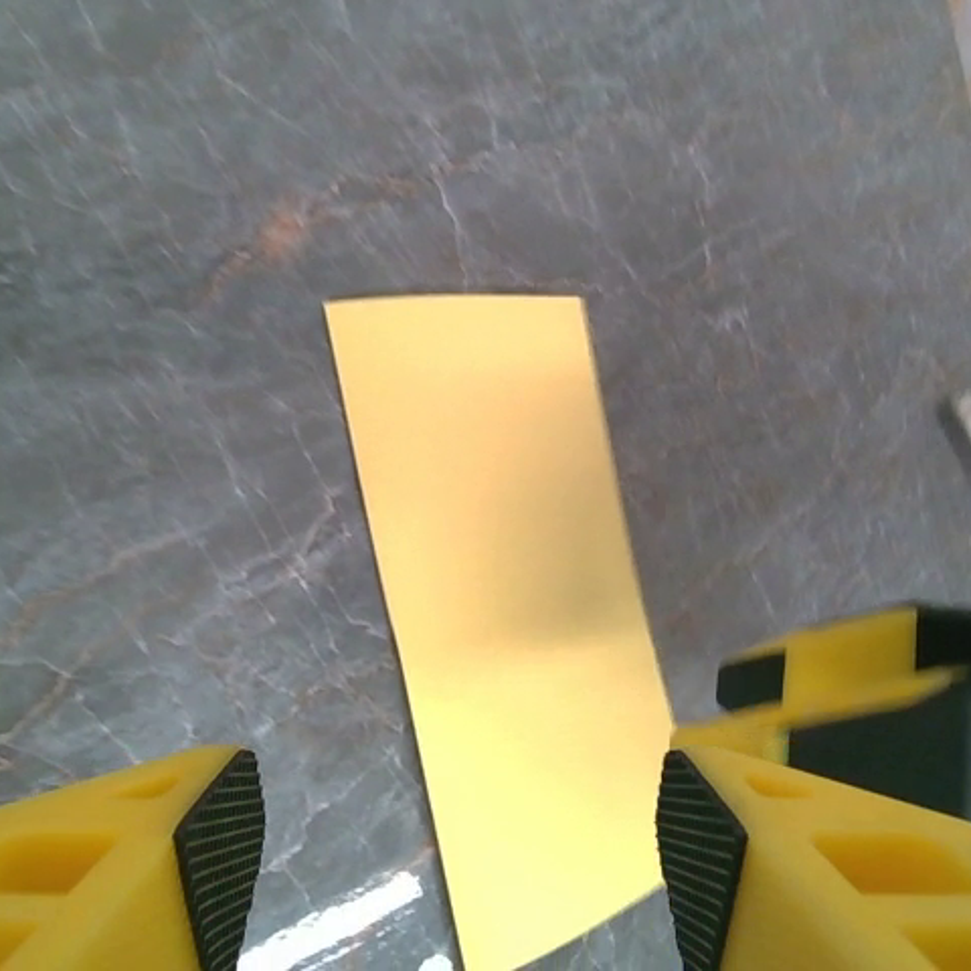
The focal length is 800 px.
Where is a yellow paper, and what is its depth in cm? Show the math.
Pixel: (470, 393)
Edge pixels: (450, 296), (586, 929)
Size in the image = √((586 − 450)² + (929 − 296)²) = 647 px
Actual size ≈ 20.1 cm
Depth = focal length × actual size / size in the image = 800 × 20.1 / 647 = 24.9 cm
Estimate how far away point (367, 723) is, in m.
0.210
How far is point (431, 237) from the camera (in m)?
0.247
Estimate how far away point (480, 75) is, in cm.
27.0
